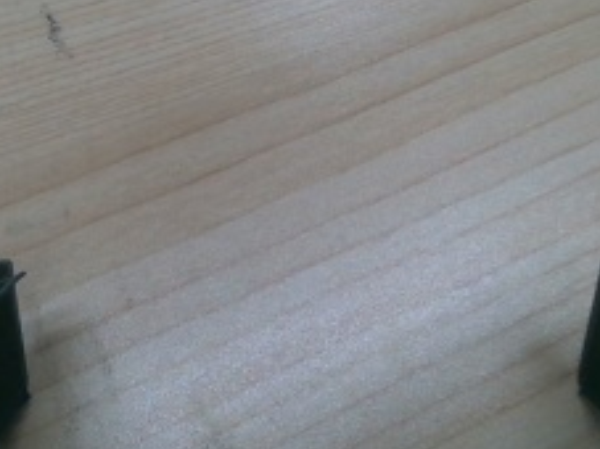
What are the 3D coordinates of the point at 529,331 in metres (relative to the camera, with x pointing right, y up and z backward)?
(0.040, -0.019, -0.106)

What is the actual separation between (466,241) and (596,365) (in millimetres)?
34

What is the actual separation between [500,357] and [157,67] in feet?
0.304

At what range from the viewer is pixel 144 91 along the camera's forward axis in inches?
4.90

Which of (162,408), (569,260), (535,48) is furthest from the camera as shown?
(535,48)

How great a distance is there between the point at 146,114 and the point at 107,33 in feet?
0.087

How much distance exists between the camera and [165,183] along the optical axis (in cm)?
11.4

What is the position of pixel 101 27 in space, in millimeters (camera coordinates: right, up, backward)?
(-47, 46, -132)

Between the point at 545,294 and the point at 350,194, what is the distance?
0.040m

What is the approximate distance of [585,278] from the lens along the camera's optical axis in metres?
0.112

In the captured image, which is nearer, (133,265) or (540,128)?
(133,265)

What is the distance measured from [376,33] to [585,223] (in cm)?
6.2

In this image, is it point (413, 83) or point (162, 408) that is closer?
point (162, 408)

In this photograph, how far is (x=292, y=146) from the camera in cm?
12.1

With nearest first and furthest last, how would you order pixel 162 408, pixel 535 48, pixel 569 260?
pixel 162 408 → pixel 569 260 → pixel 535 48

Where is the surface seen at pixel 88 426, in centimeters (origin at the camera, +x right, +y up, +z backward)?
(-3.5, -3.4, -9.1)

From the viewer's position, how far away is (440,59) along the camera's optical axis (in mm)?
135

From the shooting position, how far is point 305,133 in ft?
0.402

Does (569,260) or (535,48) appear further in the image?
(535,48)

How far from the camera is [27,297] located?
0.100 meters

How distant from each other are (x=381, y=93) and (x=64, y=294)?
7.9 cm

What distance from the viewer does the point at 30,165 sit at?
11.3 centimetres

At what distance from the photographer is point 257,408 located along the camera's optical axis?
0.311 ft
